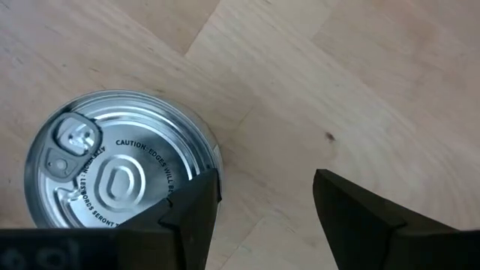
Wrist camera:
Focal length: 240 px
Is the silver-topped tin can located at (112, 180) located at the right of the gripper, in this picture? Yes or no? no
